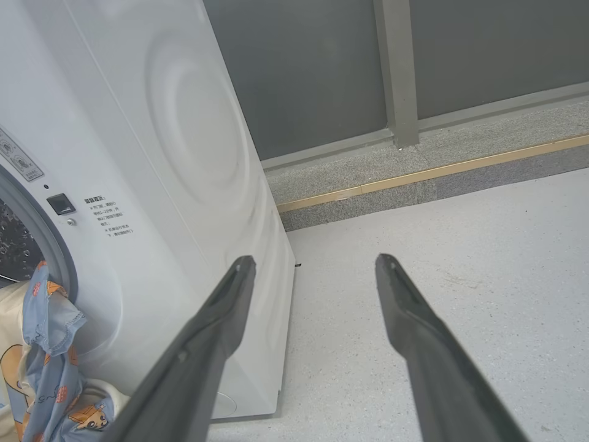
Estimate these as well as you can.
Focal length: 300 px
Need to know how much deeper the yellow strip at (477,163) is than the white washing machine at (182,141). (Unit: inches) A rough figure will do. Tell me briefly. 19 inches, approximately.
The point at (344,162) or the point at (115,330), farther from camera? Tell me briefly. The point at (344,162) sits farther back.
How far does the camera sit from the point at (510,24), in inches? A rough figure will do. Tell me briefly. That's 37 inches.
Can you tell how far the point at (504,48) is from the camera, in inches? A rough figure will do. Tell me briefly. That's 38 inches.
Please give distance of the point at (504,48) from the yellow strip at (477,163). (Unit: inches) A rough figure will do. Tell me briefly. approx 18 inches
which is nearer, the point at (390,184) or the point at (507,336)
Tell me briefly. The point at (507,336) sits closer.
